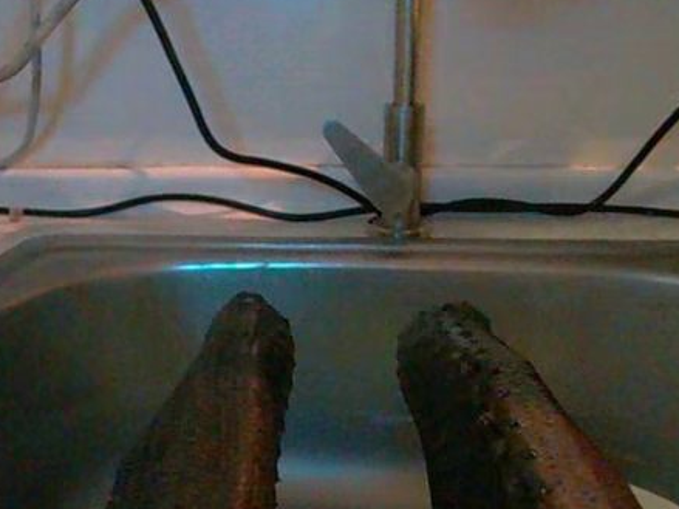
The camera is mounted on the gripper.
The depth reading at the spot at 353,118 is forty-six centimetres.
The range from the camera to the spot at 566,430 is seven centimetres.
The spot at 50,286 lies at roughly thirty-seven centimetres from the camera.
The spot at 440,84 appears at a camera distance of forty-five centimetres.
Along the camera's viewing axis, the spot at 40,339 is thirty-five centimetres out.
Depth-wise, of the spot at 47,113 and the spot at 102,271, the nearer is the spot at 102,271.
